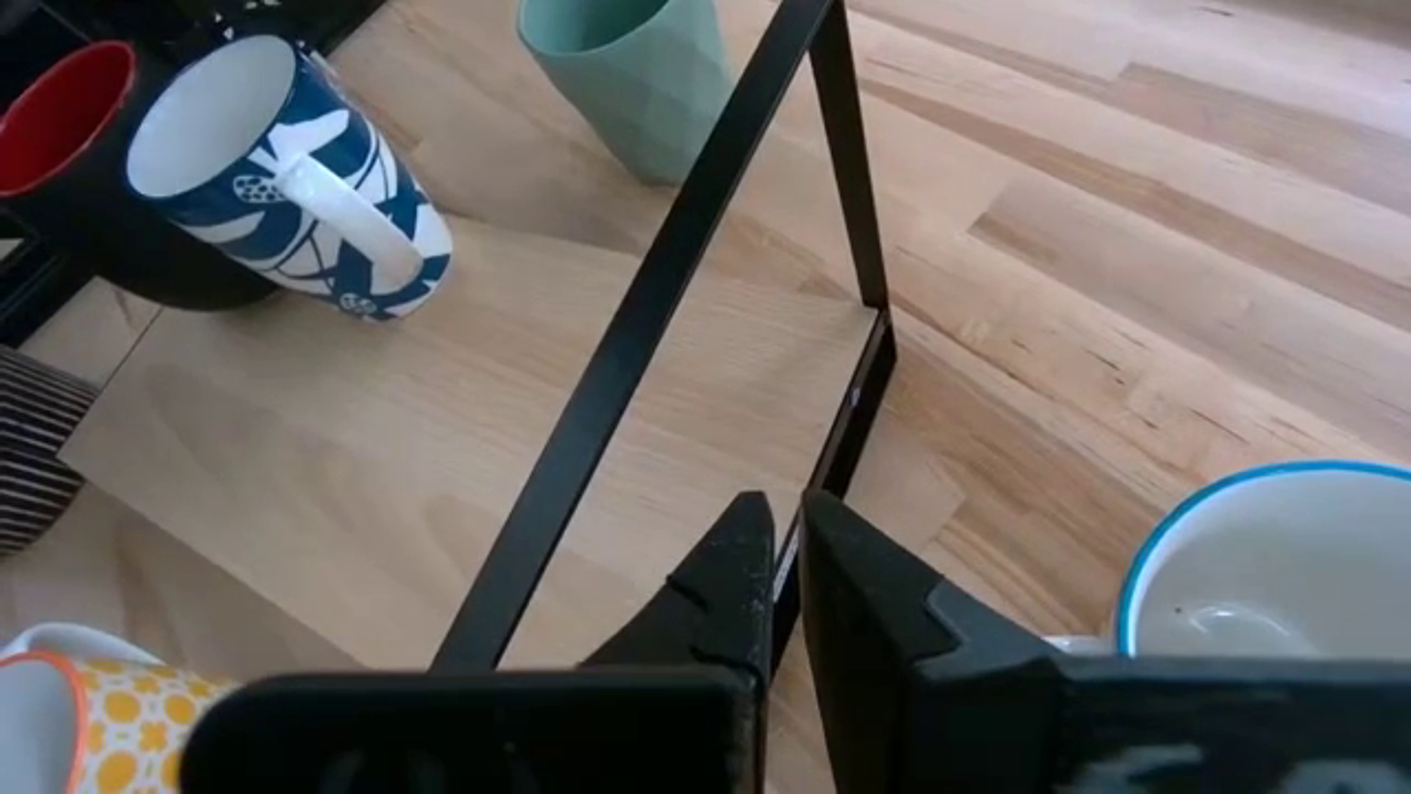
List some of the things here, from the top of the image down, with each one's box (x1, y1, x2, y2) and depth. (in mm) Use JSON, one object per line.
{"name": "black metal frame shelf", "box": [432, 0, 895, 670], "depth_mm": 132}
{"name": "green faceted cup", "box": [518, 0, 732, 185], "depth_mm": 316}
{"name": "white mug with blue rim", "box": [126, 35, 452, 320], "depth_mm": 253}
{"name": "black mug with red interior", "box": [0, 42, 276, 311], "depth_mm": 337}
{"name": "black and white striped cup", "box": [0, 348, 97, 558], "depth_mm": 428}
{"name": "white mug with blue rim", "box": [1049, 461, 1411, 659], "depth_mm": 181}
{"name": "yellow floral mug", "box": [0, 651, 236, 794], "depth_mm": 243}

